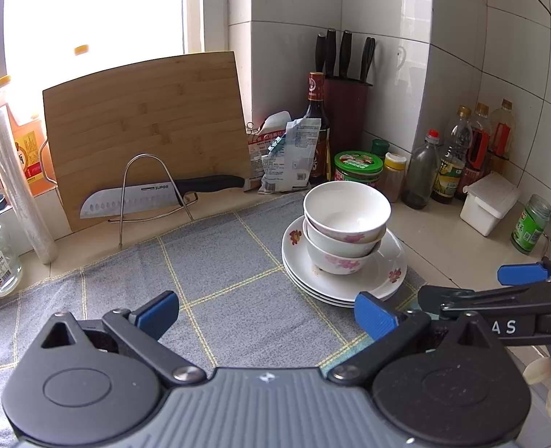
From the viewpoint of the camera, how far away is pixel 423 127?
1.651 feet

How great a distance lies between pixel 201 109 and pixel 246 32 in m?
0.212

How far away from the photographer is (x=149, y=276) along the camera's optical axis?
1.251 ft

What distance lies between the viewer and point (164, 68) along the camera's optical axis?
38.5 centimetres

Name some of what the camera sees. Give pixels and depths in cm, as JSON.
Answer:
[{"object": "bench cloth", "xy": [233, 294], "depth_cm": 36.5}]

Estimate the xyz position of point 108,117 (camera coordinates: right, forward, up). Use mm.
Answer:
(-272, 360, 176)

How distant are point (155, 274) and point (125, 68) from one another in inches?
13.68

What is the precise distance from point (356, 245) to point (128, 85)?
42.9cm

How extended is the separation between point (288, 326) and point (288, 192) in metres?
0.315

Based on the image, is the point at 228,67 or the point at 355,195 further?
the point at 228,67

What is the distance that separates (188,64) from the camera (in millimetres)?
404

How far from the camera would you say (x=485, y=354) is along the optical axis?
0.172 ft

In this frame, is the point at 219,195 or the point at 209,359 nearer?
the point at 209,359

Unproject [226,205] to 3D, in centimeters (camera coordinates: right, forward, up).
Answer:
(-9.7, 53.6, 3.6)

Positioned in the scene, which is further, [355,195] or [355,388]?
[355,195]

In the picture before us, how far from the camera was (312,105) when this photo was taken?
1.704ft

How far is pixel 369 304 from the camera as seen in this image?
0.408 feet

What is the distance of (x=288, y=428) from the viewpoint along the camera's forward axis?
40mm
